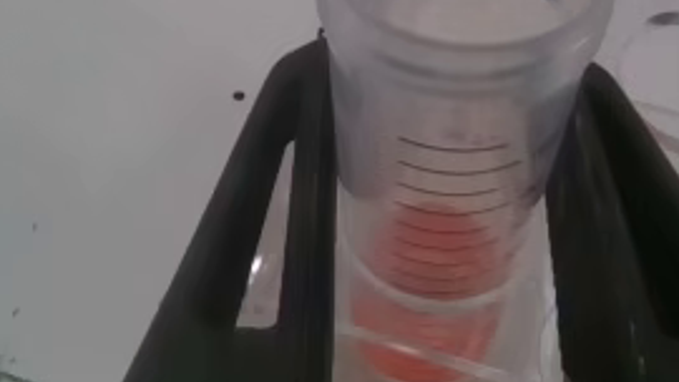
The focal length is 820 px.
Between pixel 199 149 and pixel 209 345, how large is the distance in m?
0.127

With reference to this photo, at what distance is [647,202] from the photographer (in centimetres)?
9.4

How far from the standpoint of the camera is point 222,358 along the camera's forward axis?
0.077 meters

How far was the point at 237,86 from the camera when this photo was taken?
0.208 meters

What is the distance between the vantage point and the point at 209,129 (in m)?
0.203

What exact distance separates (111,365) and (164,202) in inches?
1.52

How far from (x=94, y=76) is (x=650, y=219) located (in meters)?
0.157

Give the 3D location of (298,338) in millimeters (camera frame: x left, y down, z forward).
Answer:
(4, 14, 79)

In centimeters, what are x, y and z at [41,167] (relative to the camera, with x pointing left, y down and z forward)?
(7.1, -0.6, 19.9)

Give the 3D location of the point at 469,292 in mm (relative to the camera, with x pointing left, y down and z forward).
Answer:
(-21, 16, 133)

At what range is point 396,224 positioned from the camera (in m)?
0.122

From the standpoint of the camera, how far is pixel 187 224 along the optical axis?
0.192 metres

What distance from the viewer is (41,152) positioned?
0.200 metres

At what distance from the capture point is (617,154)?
0.331 ft

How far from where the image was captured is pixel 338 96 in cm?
11.4
